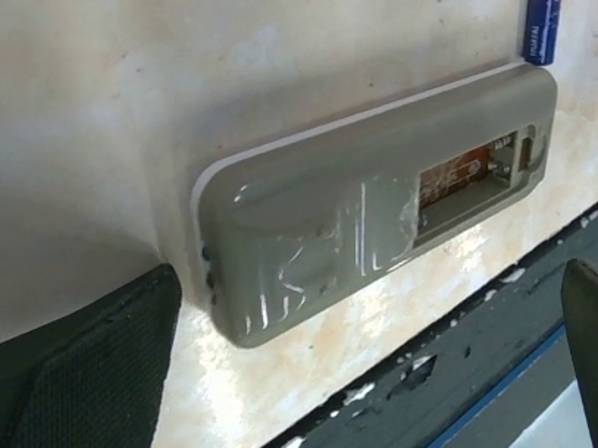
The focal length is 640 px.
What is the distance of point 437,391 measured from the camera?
26.8cm

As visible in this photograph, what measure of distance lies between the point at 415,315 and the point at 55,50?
15.9 cm

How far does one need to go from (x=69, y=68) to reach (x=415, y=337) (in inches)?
6.66

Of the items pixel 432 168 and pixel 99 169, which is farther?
pixel 432 168

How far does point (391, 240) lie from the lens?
0.170 meters

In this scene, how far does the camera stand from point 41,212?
0.132 m

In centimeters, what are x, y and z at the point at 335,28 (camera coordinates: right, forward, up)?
(1.0, 15.8, 4.9)

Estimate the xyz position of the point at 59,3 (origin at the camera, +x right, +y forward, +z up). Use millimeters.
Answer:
(-43, 117, 40)

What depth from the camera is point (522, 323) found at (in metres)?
0.297

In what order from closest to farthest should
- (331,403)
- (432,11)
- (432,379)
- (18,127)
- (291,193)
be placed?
(18,127), (291,193), (432,11), (331,403), (432,379)

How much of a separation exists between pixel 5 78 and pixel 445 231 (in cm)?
12.4

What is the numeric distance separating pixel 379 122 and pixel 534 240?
0.141 metres

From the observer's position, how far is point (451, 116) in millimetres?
173

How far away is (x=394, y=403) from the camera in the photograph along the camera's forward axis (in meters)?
0.249

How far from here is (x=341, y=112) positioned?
0.561 ft

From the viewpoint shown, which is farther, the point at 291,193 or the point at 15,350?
the point at 291,193

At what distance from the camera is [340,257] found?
0.159 meters

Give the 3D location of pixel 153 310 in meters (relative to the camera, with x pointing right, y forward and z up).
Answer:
(-0.028, 0.132, -0.017)

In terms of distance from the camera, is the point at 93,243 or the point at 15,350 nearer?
the point at 15,350

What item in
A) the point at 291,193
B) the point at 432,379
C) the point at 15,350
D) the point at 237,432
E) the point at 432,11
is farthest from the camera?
the point at 432,379

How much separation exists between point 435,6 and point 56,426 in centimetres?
14.3

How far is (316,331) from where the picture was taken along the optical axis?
20.2 centimetres

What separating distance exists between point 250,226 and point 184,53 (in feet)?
0.129
